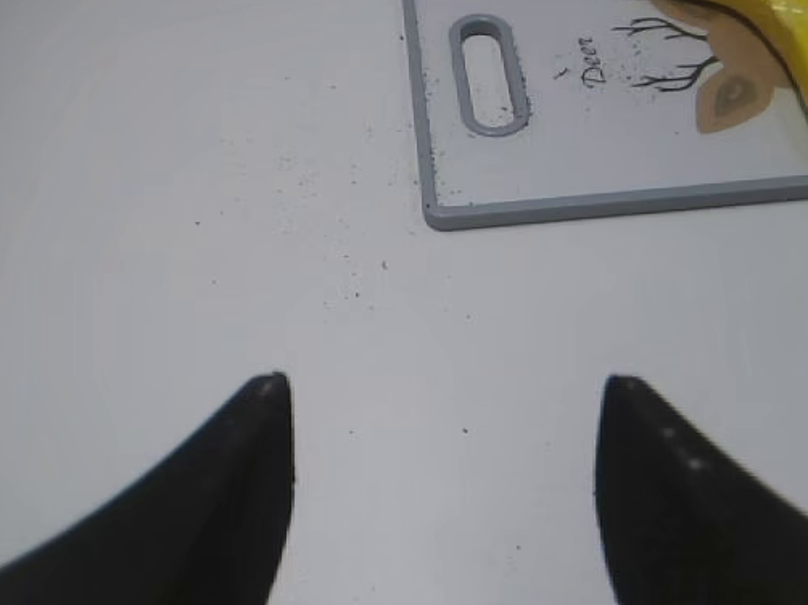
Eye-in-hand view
Q1. Does the direction the gripper faces take it within 4 cm of the board @ (x=588, y=177)?
A1. no

Q2. left/right distance from the fingertips to the banana @ (x=787, y=21)
Report lengths in centimeters. Leave out the unit. Positive means left.
A2. -19.9

Q3. The banana @ (x=787, y=21): how far above or below the gripper axis, as the wrist camera sees it? Report lengths in centimeters. Leave out the unit. Use signs: + is up.
A3. 2.2

